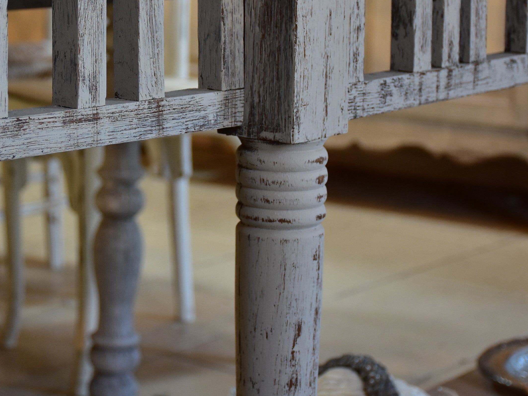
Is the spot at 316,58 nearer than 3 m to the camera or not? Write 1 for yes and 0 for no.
1
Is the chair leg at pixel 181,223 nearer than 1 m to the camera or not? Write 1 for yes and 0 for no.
0
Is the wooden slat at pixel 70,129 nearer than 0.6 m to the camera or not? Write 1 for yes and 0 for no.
0
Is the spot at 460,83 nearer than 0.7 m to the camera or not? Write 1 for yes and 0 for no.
0
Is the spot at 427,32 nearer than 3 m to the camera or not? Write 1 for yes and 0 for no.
1
